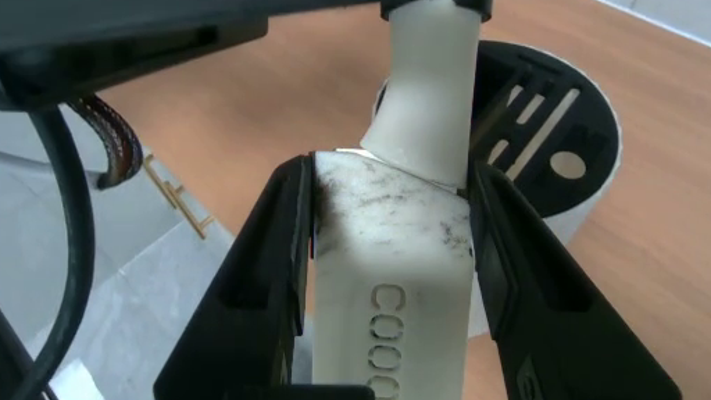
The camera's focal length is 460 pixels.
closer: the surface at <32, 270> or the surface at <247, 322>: the surface at <247, 322>
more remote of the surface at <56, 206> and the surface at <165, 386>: the surface at <56, 206>
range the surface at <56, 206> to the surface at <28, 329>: 0.39m
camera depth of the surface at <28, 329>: 1.19m
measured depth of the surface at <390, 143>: 0.11m
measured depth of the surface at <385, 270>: 0.12m
